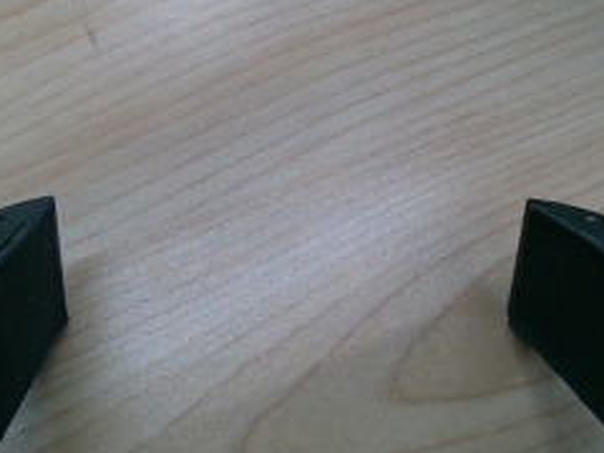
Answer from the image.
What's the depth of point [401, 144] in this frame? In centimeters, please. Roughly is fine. 12 centimeters.
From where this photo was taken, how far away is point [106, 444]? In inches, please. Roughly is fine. 4 inches.
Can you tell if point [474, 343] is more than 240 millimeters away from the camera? No.
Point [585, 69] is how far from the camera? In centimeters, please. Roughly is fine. 14 centimeters.
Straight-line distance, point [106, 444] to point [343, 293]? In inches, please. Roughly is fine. 2 inches.
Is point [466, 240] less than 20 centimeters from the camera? Yes.
